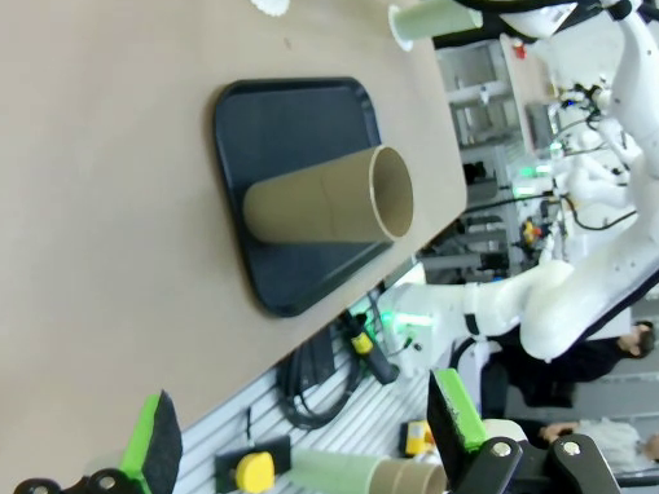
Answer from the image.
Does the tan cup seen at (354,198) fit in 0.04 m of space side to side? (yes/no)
no

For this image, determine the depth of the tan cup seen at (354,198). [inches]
Roughly 15.1 in from the viewpoint.

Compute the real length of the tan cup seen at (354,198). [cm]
I'd say 16.8 cm.

